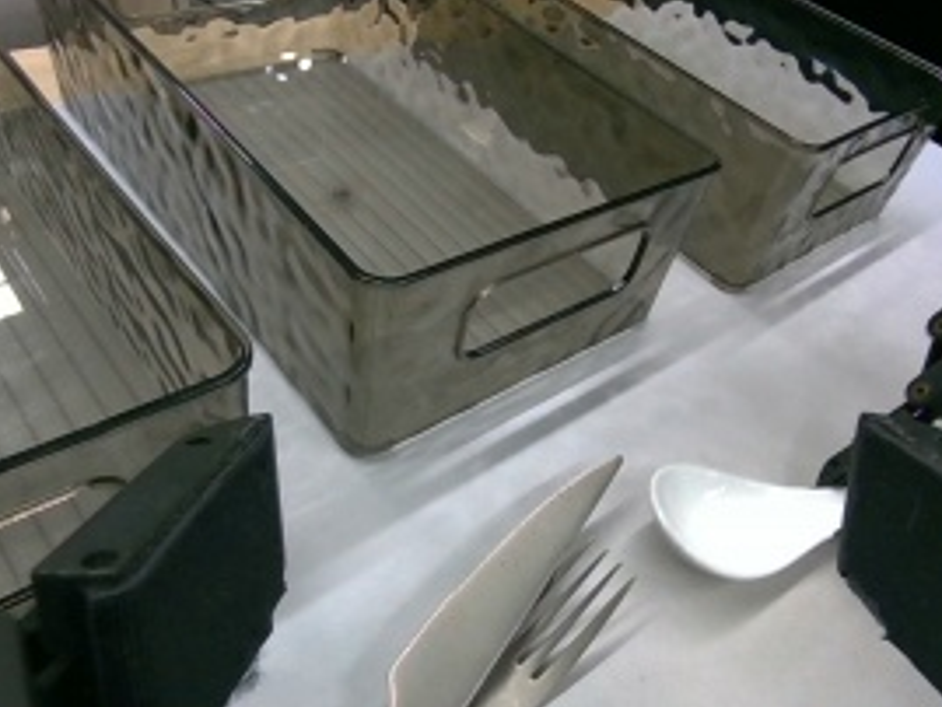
If a vertical line swept across the image from right to left, which would it hit last: the knife at pixel (446, 663) or the spoon at pixel (744, 523)?
Options: the spoon | the knife
Answer: the knife
To slide the spoon at pixel (744, 523) toward the centre of the photo, which side of it should you push on, left or right?
Options: right | left
Answer: right
If this image loads line by line from the top down, which of the knife at pixel (446, 663) or the spoon at pixel (744, 523) appears on screen first?
Options: the spoon | the knife
Answer: the spoon
Turn the image a quarter turn counterclockwise. Which of the fork at pixel (523, 687) or the spoon at pixel (744, 523) would then be further left?
Options: the spoon | the fork
Answer: the spoon
